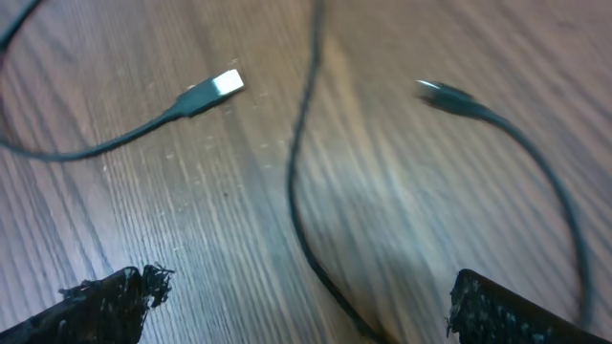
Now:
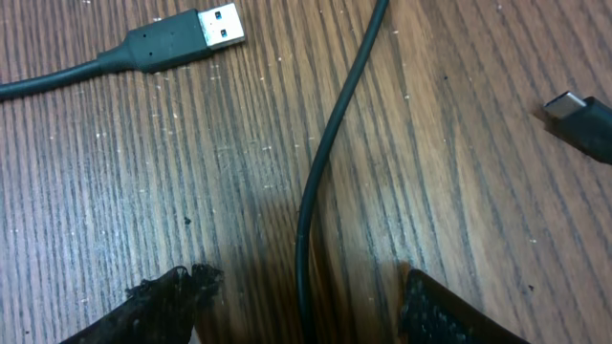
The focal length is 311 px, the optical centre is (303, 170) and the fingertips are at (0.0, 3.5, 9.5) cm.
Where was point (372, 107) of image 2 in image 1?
[320, 111]
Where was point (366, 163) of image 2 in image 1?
[323, 144]
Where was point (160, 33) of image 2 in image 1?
[194, 94]
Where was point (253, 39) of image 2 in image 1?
[248, 86]
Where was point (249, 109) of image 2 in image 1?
[250, 126]
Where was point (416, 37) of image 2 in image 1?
[339, 66]
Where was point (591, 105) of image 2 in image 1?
[442, 87]
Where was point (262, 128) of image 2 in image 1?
[259, 135]
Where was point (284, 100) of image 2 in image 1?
[269, 117]
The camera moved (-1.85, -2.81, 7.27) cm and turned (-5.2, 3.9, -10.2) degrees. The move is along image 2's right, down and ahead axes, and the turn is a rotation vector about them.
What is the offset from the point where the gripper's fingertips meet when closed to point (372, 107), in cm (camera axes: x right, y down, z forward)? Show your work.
In image 1: (320, 111)
Lens distortion: small
With the camera's turn undone = (320, 111) rotated by (5.2, -3.9, 10.2) degrees = (312, 84)
Parallax in x = 312 − 372 = -60 px
Pixels from centre = 312 − 303 = 9 px
Depth = (focal length × move right − pixels from centre × move ahead) ÷ parallax = (311 × (-1.85) − 9 × 7.27) ÷ (-60) = (-575.35 − 65.43) ÷ (-60) = -640.78 ÷ (-60) = 10.7 cm
Right of the camera = (x − centre x) × depth ÷ focal length = (372 − 303) × 10.7 ÷ 311 = 2.4 cm
Down from the camera = (y − centre y) × depth ÷ focal length = (107 − 170) × 10.7 ÷ 311 = -2.2 cm
From the fingertips = (right, down, depth) − fingertips = (2.4, -2.2, 10.7) − (0.0, 3.5, 9.5) = (2.4, -5.7, 1.2) cm
Between the fingers? no
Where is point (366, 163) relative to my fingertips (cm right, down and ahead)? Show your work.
In image 1: (323, 144)
Lens distortion: small
With the camera's turn undone = (323, 144) rotated by (5.2, -3.9, 10.2) degrees = (309, 118)
Parallax in x = 309 − 366 = -57 px
Pixels from centre = 309 − 303 = 6 px
Depth = (focal length × move right − pixels from centre × move ahead) ÷ parallax = (311 × (-1.85) − 6 × 7.27) ÷ (-57) = (-575.35 − 43.62) ÷ (-57) = -618.97 ÷ (-57) = 10.9 cm
Right of the camera = (x − centre x) × depth ÷ focal length = (366 − 303) × 10.9 ÷ 311 = 2.2 cm
Down from the camera = (y − centre y) × depth ÷ focal length = (163 − 170) × 10.9 ÷ 311 = -0.2 cm
From the fingertips = (right, down, depth) − fingertips = (2.2, -0.2, 10.9) − (0.0, 3.5, 9.5) = (2.2, -3.7, 1.4) cm
Between the fingers? no
